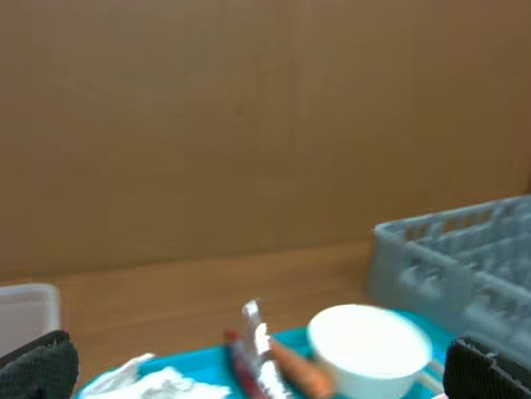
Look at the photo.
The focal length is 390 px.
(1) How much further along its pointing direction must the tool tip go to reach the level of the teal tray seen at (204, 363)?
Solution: Roughly 8.9 in.
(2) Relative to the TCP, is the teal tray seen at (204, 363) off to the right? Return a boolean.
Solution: false
